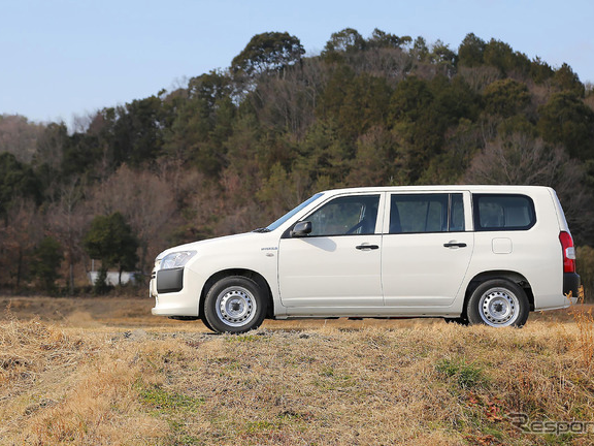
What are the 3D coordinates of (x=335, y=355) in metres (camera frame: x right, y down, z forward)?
(0.43, 1.49, 8.68)

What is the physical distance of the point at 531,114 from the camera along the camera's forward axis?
7579 centimetres

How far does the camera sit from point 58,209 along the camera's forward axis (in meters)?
73.6

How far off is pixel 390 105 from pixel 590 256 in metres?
34.1

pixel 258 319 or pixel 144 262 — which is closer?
pixel 258 319

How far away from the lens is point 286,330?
10.3 meters

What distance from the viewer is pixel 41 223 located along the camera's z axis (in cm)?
6997

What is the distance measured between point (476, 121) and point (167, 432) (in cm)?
6989

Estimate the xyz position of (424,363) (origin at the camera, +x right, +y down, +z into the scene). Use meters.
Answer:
(1.37, 1.51, 8.28)

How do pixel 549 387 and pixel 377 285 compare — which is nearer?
pixel 549 387

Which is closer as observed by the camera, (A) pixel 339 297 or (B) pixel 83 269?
(A) pixel 339 297

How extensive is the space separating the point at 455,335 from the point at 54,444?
4.58 meters

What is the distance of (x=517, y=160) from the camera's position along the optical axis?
177 ft

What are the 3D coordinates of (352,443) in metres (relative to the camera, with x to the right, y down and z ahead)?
(0.50, 1.99, 6.99)

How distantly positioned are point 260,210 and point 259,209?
13cm

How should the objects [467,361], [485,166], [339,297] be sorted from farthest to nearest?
[485,166] > [339,297] > [467,361]

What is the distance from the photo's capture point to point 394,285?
1007 centimetres

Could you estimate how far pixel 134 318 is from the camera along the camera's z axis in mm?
39375

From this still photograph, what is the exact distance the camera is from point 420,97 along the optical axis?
74.6m

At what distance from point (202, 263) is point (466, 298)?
357cm

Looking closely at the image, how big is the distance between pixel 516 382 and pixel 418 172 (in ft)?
198

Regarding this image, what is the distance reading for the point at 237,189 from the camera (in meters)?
76.6

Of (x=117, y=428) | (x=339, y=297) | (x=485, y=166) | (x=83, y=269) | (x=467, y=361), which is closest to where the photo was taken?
(x=117, y=428)
